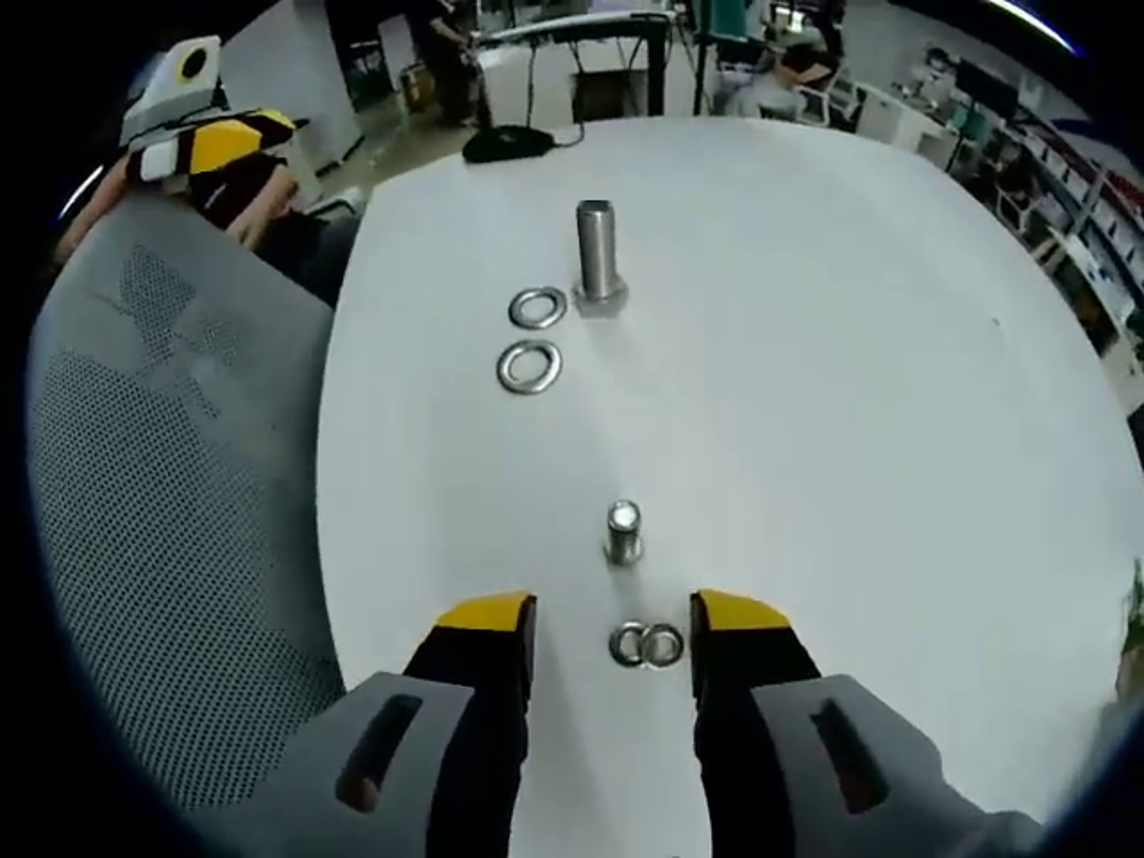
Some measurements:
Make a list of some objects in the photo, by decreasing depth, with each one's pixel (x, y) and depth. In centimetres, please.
black computer mouse: [494, 143]; 33.4 cm
silver metal washer: [558, 299]; 22.2 cm
silver metal bolt: [601, 290]; 20.3 cm
silver metal washer: [538, 385]; 19.3 cm
silver metal washer: [637, 630]; 13.7 cm
silver metal washer: [662, 644]; 13.4 cm
silver metal bolt: [622, 547]; 12.4 cm

